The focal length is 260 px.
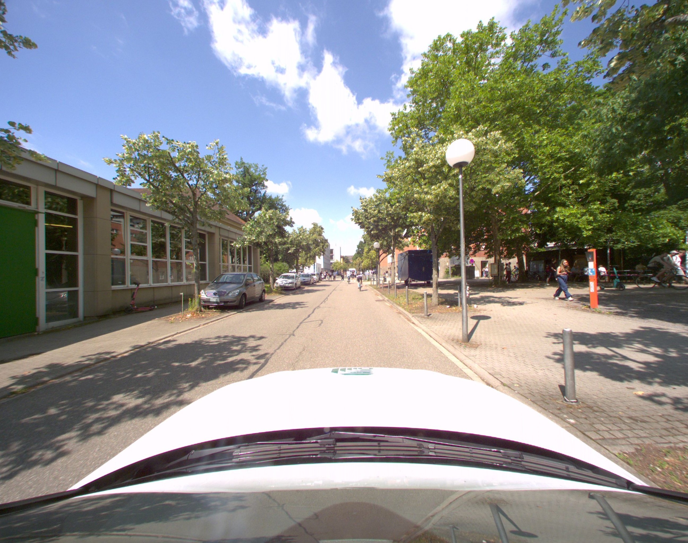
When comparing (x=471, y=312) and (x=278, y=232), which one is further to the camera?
(x=278, y=232)

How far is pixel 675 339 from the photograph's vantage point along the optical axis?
4.55 metres

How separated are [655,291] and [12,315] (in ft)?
75.6

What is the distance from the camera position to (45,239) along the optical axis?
764 centimetres

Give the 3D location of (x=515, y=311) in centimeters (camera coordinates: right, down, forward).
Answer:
(508, 126, 785)

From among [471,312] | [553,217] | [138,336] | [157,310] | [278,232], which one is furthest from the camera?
[278,232]

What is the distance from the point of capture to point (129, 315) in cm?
963

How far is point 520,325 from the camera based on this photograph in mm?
6116

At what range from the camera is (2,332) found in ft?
22.0

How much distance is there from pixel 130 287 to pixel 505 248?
32722mm

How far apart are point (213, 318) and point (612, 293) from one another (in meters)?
16.3

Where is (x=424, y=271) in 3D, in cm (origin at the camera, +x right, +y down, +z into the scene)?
(622, 15, 2117)

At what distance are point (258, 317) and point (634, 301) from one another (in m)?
12.9

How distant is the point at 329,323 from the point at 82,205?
929 cm

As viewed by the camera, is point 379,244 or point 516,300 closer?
point 516,300

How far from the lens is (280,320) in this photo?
8.07m

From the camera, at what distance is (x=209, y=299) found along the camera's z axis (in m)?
10.6

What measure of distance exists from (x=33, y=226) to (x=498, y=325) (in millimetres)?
13044

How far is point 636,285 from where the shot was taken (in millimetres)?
14573

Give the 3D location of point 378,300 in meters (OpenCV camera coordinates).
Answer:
(1.58, 1.61, 13.96)

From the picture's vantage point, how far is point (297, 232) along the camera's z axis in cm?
2707

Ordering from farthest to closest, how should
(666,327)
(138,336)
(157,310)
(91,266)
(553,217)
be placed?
(553,217) → (157,310) → (91,266) → (138,336) → (666,327)

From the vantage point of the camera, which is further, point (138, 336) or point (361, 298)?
point (361, 298)
